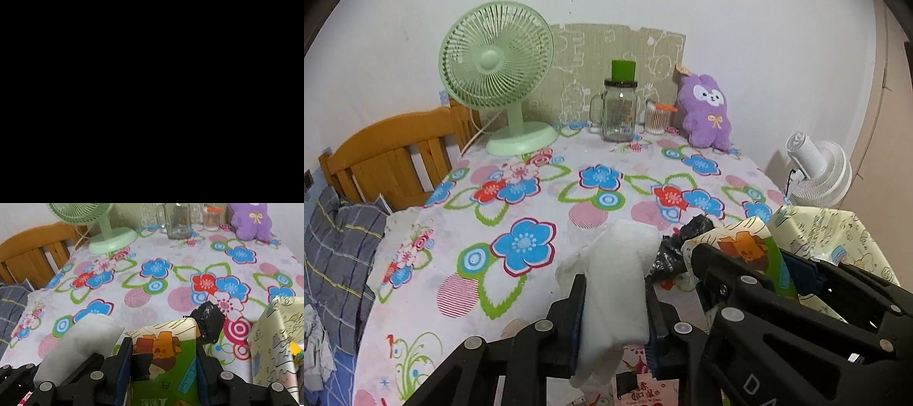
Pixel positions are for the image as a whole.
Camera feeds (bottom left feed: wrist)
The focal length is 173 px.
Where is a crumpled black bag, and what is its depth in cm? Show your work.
Location: (207, 322)
Edge pixels: (197, 307), (218, 338)
Size in pixels = √((218 - 197)² + (338 - 307)²) = 37 px
Actual size ≈ 5.1 cm
Distance = focal length × actual size / size in pixels = 173 × 5.1 / 37 = 23.8 cm
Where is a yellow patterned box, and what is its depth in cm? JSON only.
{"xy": [269, 339], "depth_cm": 14.4}
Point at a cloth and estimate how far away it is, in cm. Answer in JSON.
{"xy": [87, 339], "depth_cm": 12.0}
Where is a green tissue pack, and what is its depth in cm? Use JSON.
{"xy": [162, 376], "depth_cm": 9.3}
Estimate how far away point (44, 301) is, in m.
0.366
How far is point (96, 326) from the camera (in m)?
0.129
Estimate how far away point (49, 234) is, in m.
0.611
